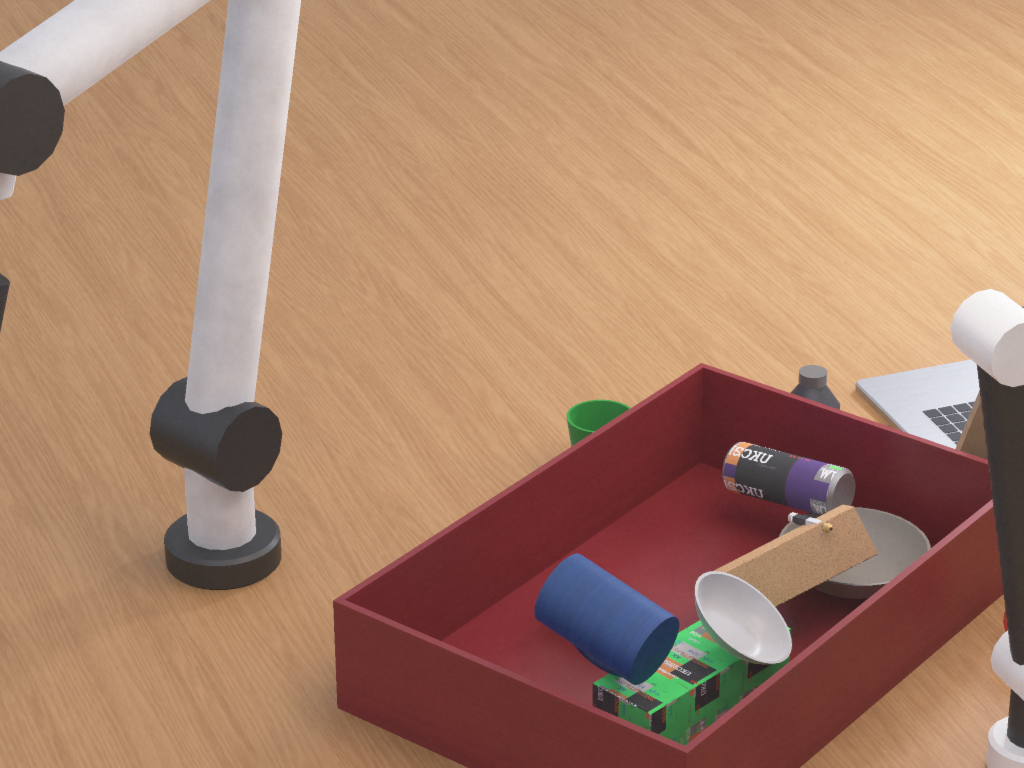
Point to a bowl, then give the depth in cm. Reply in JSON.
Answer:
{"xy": [741, 619], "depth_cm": 270.1}

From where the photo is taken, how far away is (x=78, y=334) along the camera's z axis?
3.424 metres

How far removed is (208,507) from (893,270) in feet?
3.473

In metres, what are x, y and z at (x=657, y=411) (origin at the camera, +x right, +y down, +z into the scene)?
(0.153, 0.029, 3.031)

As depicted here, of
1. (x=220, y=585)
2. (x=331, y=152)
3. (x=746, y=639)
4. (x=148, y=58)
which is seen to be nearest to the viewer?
(x=746, y=639)

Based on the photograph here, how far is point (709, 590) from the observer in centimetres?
269.0

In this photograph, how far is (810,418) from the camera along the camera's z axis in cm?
301.4

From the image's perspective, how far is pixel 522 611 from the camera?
2872 mm

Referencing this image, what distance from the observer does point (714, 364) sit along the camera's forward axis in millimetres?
3346

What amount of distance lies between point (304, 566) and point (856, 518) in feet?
1.883

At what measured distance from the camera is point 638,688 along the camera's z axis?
2626mm

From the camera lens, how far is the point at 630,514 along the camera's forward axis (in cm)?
303.9

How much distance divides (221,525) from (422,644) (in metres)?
0.369

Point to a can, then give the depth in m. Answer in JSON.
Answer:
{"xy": [787, 479], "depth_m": 2.944}

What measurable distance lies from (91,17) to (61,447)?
2.492 ft

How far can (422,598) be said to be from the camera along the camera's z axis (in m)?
2.778

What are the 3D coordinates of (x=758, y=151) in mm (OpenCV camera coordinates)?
(333, -314, 3894)

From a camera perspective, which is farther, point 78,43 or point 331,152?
point 331,152

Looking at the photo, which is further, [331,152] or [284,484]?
[331,152]
